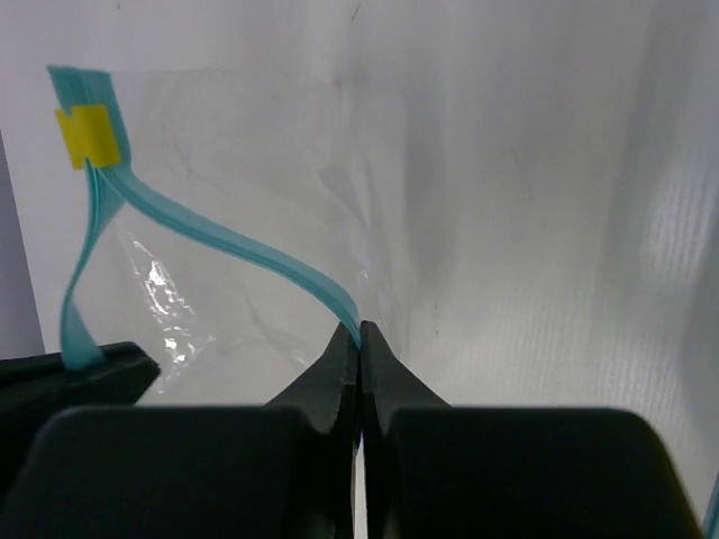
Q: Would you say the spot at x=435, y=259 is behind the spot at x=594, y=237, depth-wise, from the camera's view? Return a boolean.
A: true
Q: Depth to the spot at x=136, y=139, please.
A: around 36.6cm
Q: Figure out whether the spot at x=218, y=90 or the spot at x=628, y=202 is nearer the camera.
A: the spot at x=628, y=202
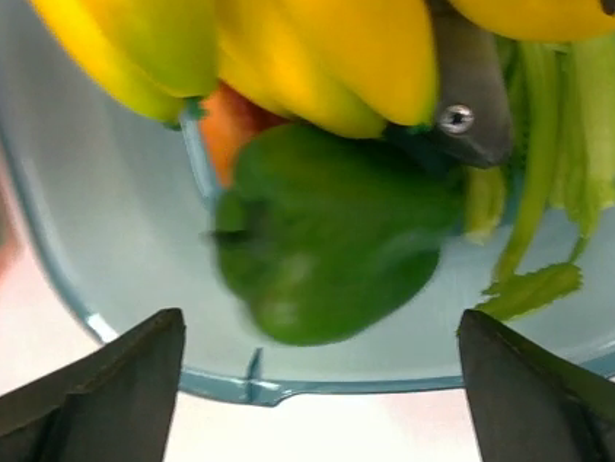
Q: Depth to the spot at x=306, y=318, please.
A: around 19.5cm
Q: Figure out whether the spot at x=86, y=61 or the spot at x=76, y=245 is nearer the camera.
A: the spot at x=86, y=61
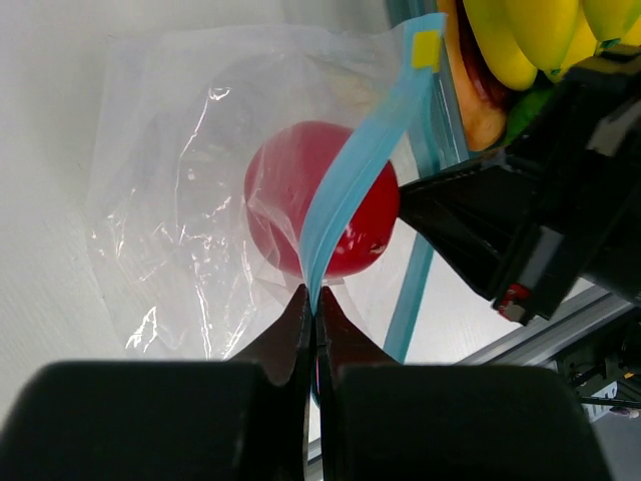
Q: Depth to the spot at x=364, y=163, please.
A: around 12.7cm
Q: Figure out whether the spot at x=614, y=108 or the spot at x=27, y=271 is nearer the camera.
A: the spot at x=614, y=108
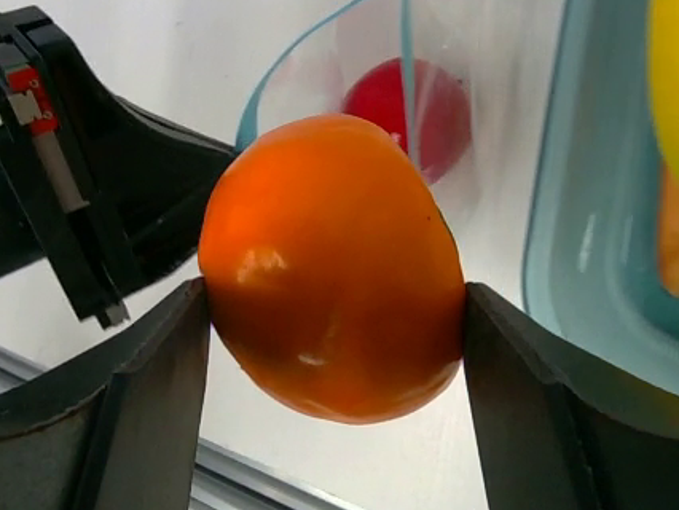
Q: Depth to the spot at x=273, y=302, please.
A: around 13.2cm
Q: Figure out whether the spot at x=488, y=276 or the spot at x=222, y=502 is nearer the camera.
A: the spot at x=488, y=276
